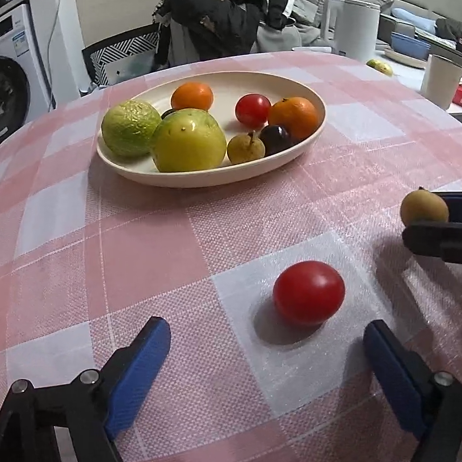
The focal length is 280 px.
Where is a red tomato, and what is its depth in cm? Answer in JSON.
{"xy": [308, 293], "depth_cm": 11.8}
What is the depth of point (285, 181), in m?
0.201
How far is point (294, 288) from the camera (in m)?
0.119
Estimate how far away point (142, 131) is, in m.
0.191
